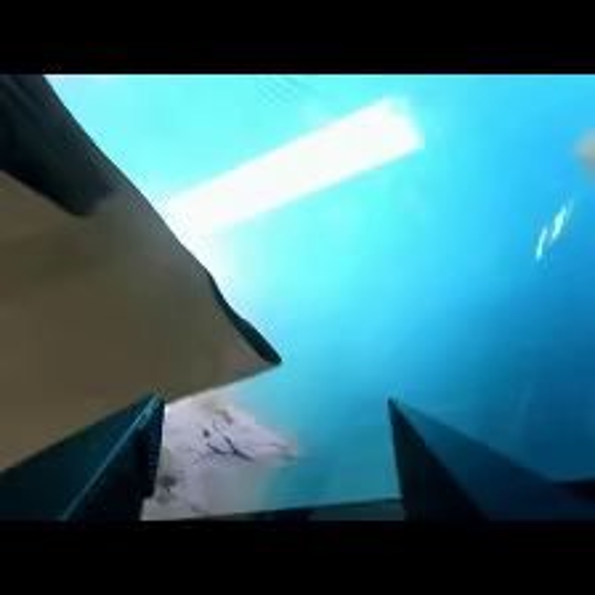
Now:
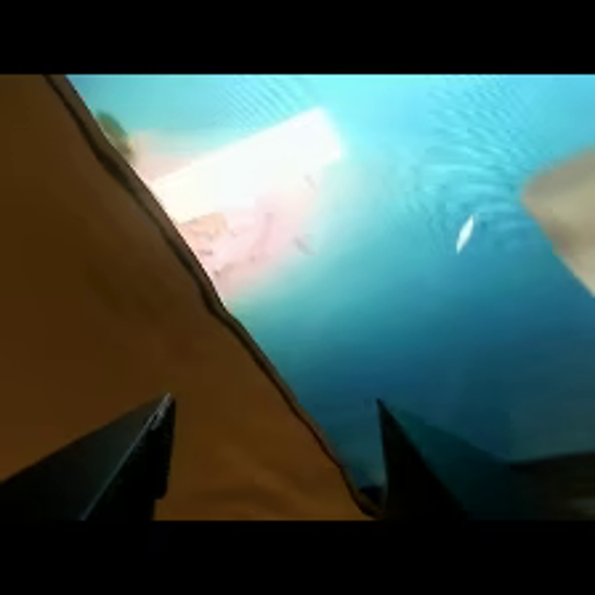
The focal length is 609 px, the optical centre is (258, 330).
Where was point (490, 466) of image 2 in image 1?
on the gripper
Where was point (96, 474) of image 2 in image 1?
on the gripper
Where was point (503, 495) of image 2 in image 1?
on the gripper
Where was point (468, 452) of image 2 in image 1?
on the gripper
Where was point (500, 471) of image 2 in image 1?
on the gripper
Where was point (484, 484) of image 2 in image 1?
on the gripper
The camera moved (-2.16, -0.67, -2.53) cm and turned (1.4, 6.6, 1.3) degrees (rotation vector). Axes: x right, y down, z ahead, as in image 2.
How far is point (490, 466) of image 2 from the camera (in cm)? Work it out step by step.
In image 1: it moves with the camera, so can't triangulate
Depth by eye ≈ 12.2 cm
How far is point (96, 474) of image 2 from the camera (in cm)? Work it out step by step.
In image 1: it moves with the camera, so can't triangulate
Depth by eye ≈ 11.5 cm
